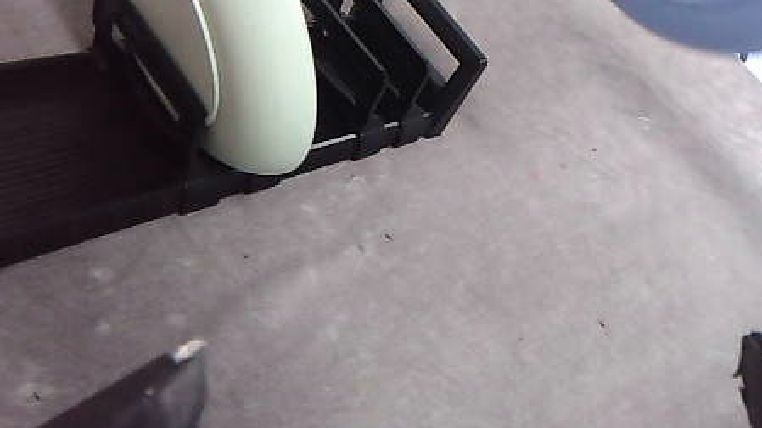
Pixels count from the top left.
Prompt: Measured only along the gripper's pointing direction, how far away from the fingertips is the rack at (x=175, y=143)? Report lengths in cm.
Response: About 29.7 cm, forward only.

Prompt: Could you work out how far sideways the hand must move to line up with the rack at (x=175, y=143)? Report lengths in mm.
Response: For the rack at (x=175, y=143): 165 mm left.

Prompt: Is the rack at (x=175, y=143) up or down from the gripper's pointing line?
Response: The gripper should go down.

